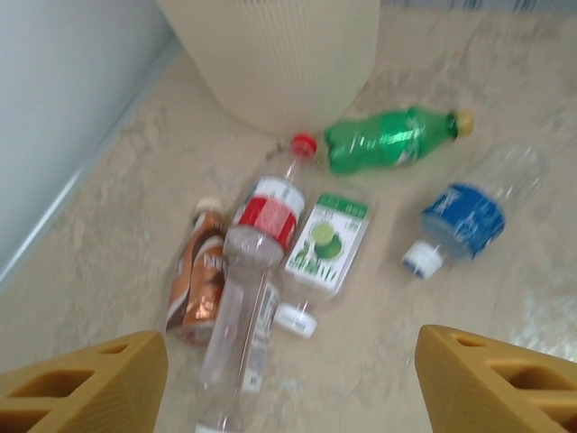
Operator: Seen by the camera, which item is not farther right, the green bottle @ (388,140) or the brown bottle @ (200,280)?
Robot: the brown bottle
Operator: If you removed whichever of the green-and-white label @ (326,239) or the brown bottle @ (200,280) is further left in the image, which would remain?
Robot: the green-and-white label
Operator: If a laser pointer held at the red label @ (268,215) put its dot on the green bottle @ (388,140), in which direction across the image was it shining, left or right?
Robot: right
